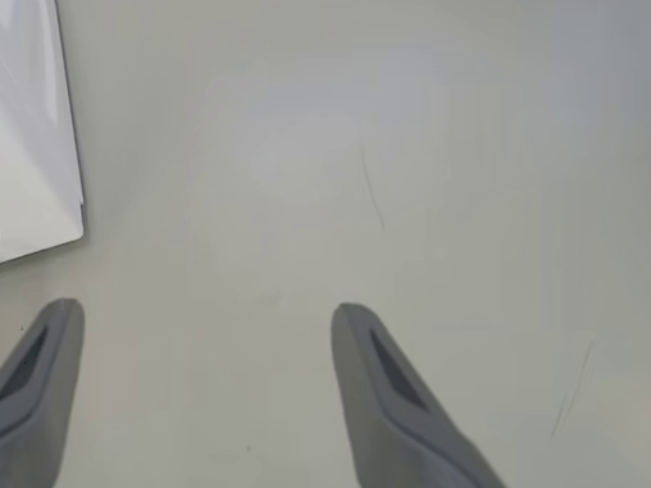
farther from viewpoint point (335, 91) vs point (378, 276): Point (335, 91).
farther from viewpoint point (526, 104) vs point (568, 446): Point (526, 104).
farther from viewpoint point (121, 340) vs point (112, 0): Point (112, 0).
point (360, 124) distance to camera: 52.9 cm.
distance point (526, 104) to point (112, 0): 42.1 cm.
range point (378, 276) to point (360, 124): 13.8 cm.
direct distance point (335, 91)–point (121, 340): 27.4 cm.
